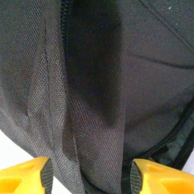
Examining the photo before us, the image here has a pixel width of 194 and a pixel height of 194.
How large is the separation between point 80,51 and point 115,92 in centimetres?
3.5

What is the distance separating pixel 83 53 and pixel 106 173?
3.10 inches

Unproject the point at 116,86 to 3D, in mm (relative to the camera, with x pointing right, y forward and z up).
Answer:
(12, 121, 6)

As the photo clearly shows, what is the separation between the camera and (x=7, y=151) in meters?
0.220

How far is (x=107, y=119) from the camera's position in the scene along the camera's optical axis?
0.121 metres

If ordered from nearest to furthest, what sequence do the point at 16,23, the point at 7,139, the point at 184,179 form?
the point at 184,179
the point at 16,23
the point at 7,139

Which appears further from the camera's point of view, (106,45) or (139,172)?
(106,45)

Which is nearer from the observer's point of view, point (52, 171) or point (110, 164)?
point (52, 171)

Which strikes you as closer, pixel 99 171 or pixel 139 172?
pixel 139 172

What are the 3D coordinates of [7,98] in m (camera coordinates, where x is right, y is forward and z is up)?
(-0.062, 0.131, -0.001)

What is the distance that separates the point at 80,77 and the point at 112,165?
60mm

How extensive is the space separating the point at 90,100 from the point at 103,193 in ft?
0.221

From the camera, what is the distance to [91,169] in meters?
0.127

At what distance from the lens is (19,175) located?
0.235 ft

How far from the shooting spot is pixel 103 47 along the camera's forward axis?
4.83 inches

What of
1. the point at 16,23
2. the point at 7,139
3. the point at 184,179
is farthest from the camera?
the point at 7,139

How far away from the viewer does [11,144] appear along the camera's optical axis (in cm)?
22.0

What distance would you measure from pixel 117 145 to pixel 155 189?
5.5 cm

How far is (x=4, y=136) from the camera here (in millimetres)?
211

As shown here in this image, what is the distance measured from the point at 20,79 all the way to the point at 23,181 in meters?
0.071

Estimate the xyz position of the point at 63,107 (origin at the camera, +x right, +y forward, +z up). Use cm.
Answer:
(-1.8, 10.2, -0.6)

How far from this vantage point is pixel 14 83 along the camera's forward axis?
125 millimetres

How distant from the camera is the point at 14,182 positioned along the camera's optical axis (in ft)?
0.233
